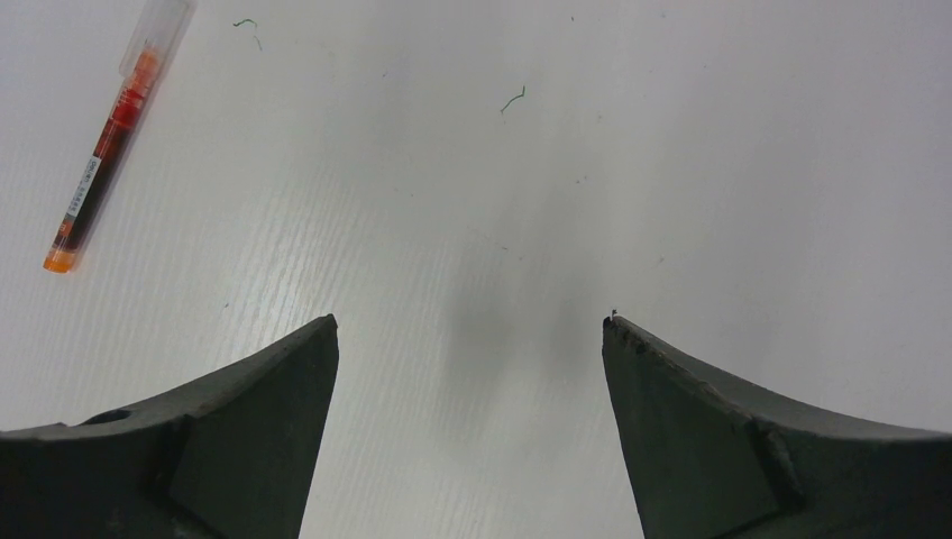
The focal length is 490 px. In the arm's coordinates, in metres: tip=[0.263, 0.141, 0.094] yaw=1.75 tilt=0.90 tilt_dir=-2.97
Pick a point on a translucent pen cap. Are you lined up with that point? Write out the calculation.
Translucent pen cap: at (159, 38)
Where the gripper would land if lowered straight down: (468, 307)
Error right in the image ≈ -0.147 m
Error up in the image ≈ 0.129 m
Image right, in the arm's axes = (cos(yaw), sin(yaw)) = (cos(1.75), sin(1.75)) = (-0.178, 0.984)
Image up, in the arm's axes = (-sin(yaw), cos(yaw)) = (-0.984, -0.178)
Move = error right · image right + error up · image up = -0.147 · (-0.178, 0.984) + 0.129 · (-0.984, -0.178) = (-0.101, -0.168) m
Target = tip + move = (0.263, 0.141) + (-0.101, -0.168) = (0.162, -0.027) m
Length of the move = √((-0.101)² + (-0.168)²) = 0.196 m
Lined up (within 0.02 m)? 0.196 ≥ 0.02, so no
